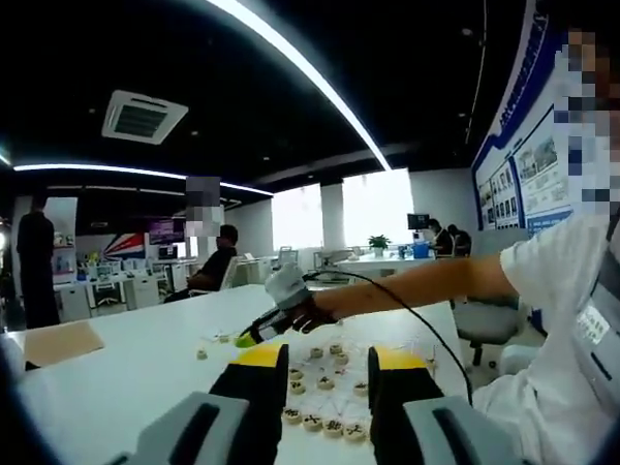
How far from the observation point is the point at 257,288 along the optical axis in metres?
1.23

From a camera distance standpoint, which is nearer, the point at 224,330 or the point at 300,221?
the point at 224,330

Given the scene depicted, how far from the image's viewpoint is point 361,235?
194.44 inches

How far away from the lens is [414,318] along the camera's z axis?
0.54 metres

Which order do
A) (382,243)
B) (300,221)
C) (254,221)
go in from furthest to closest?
(254,221) → (300,221) → (382,243)

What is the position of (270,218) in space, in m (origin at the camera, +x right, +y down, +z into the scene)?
(-1.128, -0.400, 6.143)

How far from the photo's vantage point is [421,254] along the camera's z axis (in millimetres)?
2251

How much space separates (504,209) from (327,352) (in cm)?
339.0

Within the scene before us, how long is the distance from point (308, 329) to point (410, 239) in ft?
14.93

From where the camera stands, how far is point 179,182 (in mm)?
4707

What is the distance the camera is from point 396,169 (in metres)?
4.71

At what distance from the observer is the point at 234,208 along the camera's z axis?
22.344 ft

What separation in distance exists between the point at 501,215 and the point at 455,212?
5.404 feet

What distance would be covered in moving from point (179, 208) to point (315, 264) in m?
4.35

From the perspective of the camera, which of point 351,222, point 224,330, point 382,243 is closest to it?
point 224,330

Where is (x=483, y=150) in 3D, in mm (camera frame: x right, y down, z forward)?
(3060, -1561, 2811)

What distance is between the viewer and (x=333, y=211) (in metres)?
5.35

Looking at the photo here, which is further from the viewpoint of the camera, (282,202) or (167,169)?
(282,202)

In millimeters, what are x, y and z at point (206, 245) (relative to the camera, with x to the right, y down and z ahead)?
(-2792, 308, 5403)

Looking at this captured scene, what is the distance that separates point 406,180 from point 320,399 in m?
5.07

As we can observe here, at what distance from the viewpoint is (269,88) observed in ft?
7.23

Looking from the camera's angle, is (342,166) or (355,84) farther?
(342,166)

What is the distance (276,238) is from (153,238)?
3.65 metres
